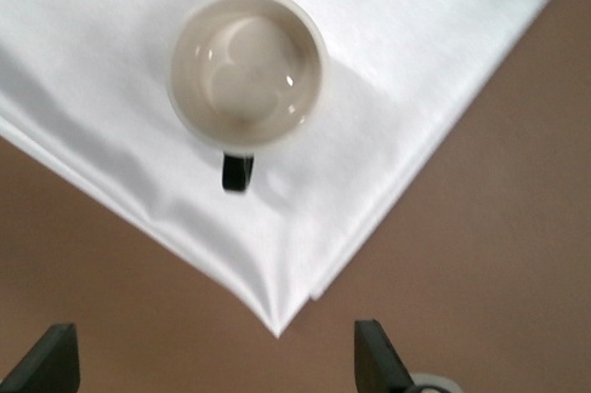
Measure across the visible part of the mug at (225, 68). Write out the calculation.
Real span ≈ 10.2 cm
Edges: (182, 31), (295, 128)
Apparent span = √((295 − 182)² + (128 − 31)²) = 149 px
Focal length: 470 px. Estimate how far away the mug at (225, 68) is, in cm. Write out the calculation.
Distance = focal length × real span / apparent span = 470 × 10.2 / 149 = 32.2 cm
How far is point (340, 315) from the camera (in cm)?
37.6
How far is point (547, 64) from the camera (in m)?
0.334
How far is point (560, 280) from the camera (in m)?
0.357
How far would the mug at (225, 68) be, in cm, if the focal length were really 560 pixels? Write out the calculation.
Distance = focal length × real span / apparent span = 560 × 10.2 / 149 = 38.3 cm
